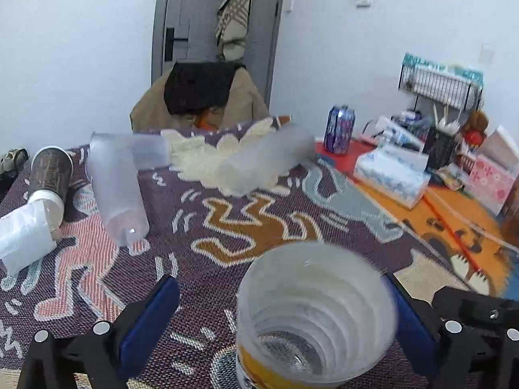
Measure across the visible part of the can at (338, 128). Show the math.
Actual span ≈ 6.3 cm
Endpoints: (326, 126), (352, 132)
Span in pixels = √((352 − 326)² + (132 − 126)²) = 27 px
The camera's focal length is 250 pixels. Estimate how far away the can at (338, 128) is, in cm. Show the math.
Depth = focal length × actual span ÷ span in pixels = 250 × 6.3 ÷ 27 = 58.3 cm
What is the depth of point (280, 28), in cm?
150.7
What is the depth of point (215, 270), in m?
0.254
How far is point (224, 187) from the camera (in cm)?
38.4
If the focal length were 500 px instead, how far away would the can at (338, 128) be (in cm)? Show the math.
Depth = focal length × actual span ÷ span in pixels = 500 × 6.3 ÷ 27 = 116.7 cm
